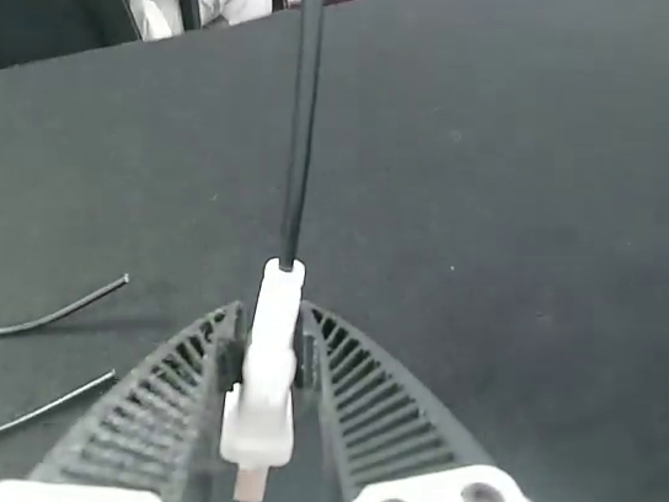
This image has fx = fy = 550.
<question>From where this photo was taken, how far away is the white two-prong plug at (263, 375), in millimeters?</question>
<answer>122 mm.</answer>
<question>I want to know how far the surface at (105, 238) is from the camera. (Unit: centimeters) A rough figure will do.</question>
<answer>27 cm from the camera.</answer>
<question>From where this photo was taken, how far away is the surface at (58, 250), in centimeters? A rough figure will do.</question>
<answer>Roughly 27 cm from the viewpoint.</answer>
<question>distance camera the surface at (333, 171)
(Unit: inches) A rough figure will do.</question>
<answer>I'd say 11 in.</answer>
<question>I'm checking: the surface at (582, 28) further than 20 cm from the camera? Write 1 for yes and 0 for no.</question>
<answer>1</answer>
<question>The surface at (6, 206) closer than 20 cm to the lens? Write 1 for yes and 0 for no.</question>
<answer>0</answer>
